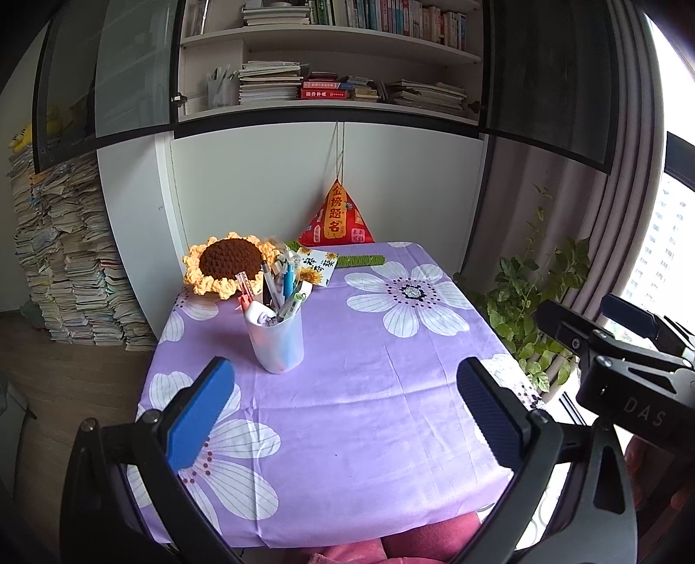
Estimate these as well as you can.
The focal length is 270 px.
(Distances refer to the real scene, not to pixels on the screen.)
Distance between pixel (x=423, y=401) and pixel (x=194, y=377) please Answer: Around 0.323 meters
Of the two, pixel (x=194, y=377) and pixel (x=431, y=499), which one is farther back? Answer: Pixel (x=194, y=377)
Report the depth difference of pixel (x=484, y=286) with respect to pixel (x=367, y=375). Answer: Around 0.660 meters
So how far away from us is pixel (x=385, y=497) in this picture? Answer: Around 0.213 meters
